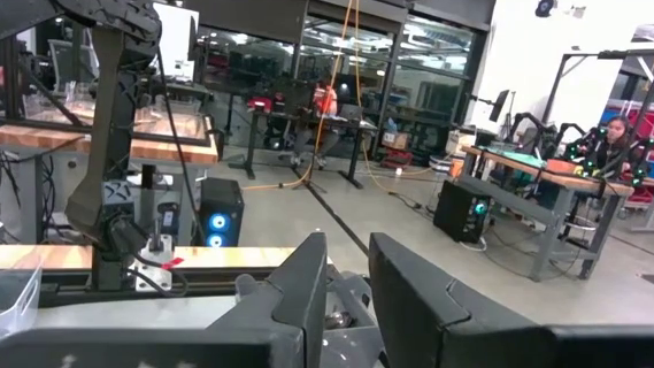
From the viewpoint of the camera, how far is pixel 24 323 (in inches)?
16.79

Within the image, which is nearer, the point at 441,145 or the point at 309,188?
the point at 309,188

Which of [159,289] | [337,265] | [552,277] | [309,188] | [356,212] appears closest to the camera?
[159,289]

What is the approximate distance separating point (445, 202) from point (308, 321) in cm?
372.8

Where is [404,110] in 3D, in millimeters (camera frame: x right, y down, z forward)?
(1075, -1022, 5246)

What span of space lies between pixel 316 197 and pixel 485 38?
11.344 ft

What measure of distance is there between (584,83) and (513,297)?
2742mm

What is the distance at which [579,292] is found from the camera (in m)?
2.817

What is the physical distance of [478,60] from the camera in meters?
5.319

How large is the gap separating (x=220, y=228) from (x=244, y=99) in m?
2.794

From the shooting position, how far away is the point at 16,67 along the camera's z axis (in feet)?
4.312

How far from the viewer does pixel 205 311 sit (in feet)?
1.808

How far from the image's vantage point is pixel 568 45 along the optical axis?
481.4 cm

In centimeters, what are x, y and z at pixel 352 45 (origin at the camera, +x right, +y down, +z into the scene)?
(31.6, -174.7, 470.8)

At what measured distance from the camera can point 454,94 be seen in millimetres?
5379

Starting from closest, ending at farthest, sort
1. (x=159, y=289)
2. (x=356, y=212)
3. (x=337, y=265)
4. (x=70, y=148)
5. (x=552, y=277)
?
1. (x=159, y=289)
2. (x=70, y=148)
3. (x=337, y=265)
4. (x=552, y=277)
5. (x=356, y=212)

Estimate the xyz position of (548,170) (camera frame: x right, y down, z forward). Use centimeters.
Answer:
(172.5, -10.2, 291.1)

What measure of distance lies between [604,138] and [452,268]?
5.499 ft

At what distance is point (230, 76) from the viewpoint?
4334 millimetres

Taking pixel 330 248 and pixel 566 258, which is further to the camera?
pixel 566 258

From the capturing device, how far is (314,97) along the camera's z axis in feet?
13.768

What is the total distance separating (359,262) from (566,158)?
2.007 metres

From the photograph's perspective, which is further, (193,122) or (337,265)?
(337,265)
